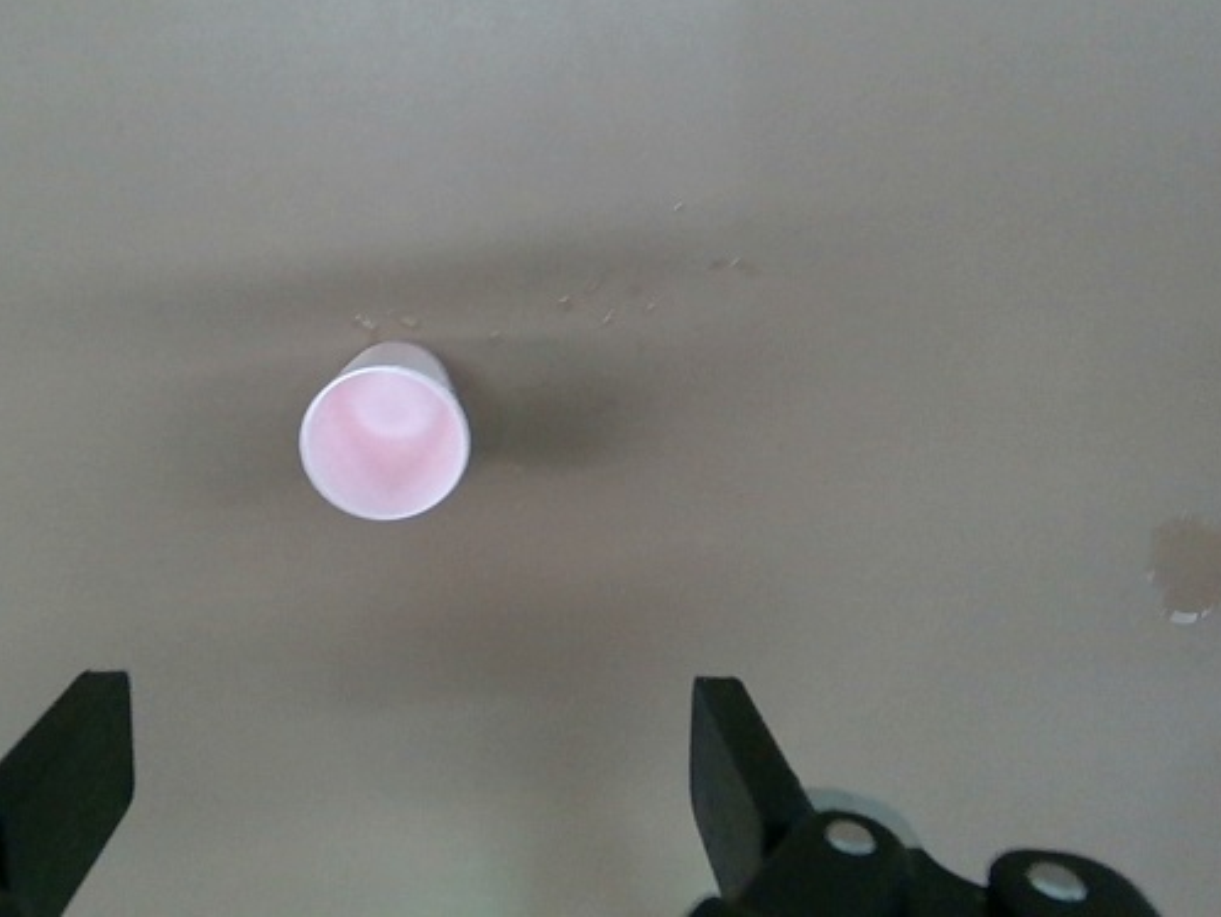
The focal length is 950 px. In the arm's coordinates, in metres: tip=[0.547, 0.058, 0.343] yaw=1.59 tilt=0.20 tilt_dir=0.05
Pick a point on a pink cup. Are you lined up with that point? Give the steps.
Pink cup: at (383, 437)
Where the gripper would land: (450, 265)
Gap right in the image ≈ -0.038 m
Gap up in the image ≈ -0.087 m
Image right, in the arm's axes = (cos(yaw), sin(yaw)) = (cos(1.59), sin(1.59)) = (-0.019, 1.000)
Image up, in the arm's axes = (-sin(yaw), cos(yaw)) = (-1.000, -0.019)
Move = gap right · image right + gap up · image up = -0.038 · (-0.019, 1.000) + (-0.087) · (-1.000, -0.019) = (0.088, -0.036) m
Target = tip + move = (0.547, 0.058) + (0.088, -0.036) = (0.635, 0.022) m
Length of the move = √(0.088² + (-0.036)²) = 0.095 m
Lined up (within 0.02 m)? 0.095 ≥ 0.02, so no
